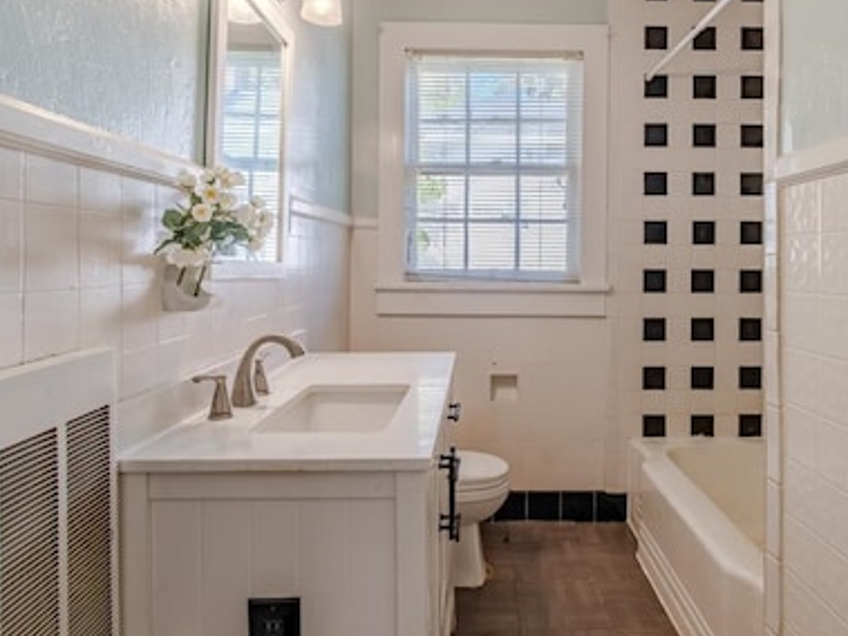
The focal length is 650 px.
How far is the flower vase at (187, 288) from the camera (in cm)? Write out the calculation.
Edges: (161, 296), (213, 296)
Physical span: about 9.7 cm
Span in the image = 213 - 161 = 52 px
Distance from the camera = focal length * physical span / span in the image = 650 * 9.7 / 52 = 121.2 cm
